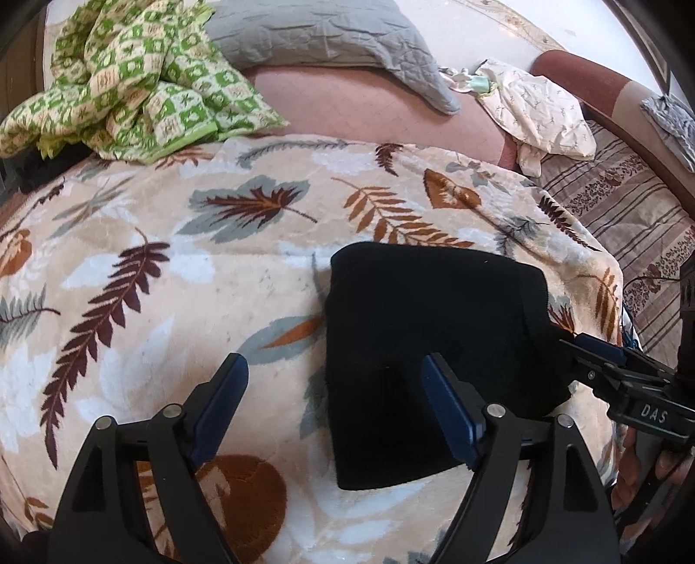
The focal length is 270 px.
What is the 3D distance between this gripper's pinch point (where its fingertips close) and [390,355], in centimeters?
3.4

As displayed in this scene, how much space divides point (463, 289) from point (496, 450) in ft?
0.45

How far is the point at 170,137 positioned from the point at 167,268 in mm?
269

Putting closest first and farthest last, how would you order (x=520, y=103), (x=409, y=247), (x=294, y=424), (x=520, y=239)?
(x=294, y=424), (x=409, y=247), (x=520, y=239), (x=520, y=103)

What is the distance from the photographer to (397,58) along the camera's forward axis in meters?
0.38

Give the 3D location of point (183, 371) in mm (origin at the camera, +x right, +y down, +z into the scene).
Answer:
(-102, 59, 154)

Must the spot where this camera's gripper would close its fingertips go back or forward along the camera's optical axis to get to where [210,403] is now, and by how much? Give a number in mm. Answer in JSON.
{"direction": "back", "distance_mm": 55}

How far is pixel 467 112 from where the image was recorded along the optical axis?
0.49 metres

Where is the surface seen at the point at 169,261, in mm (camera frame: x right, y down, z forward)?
(-151, -20, 212)

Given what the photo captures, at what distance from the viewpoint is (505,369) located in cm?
13.8

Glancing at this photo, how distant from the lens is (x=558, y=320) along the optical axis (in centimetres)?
24.1

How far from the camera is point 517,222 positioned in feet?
1.19

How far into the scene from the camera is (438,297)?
0.549 feet

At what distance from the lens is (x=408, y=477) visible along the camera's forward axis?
100 mm

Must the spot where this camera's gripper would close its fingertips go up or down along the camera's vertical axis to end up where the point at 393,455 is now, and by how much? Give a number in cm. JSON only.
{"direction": "down", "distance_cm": 4.9}

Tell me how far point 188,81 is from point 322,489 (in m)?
0.57

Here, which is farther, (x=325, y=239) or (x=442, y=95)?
(x=442, y=95)

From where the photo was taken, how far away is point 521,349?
147mm

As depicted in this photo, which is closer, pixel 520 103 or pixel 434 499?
pixel 434 499

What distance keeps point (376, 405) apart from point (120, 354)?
18.2cm

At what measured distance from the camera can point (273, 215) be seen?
0.913 feet

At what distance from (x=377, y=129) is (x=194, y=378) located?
0.57 metres

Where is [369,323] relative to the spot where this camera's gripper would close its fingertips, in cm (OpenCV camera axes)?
(2.1, -1.1, 2.7)

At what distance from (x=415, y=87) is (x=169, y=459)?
2.070ft

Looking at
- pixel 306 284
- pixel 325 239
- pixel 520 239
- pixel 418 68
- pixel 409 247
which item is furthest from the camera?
pixel 418 68

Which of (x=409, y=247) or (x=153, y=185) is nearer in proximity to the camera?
(x=409, y=247)

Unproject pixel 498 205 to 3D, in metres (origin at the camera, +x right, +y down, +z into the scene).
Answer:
(0.289, -0.137, 0.390)
